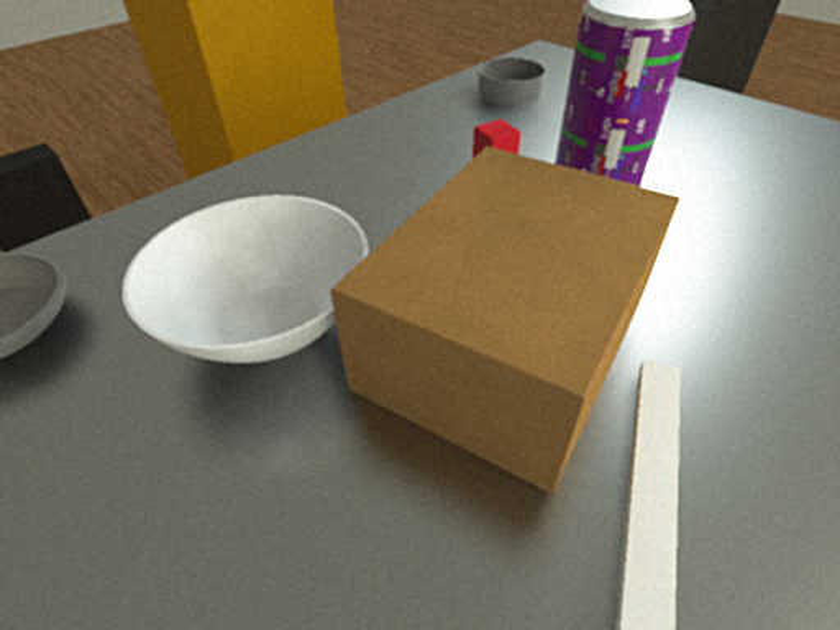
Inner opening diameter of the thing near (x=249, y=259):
11.7 centimeters
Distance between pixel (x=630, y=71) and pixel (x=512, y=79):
25.3 centimeters
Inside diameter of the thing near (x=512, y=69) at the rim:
6.3 centimeters
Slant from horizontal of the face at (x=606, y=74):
90 degrees
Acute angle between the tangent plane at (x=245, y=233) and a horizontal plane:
56 degrees
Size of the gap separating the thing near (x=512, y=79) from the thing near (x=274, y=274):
27.8 centimeters
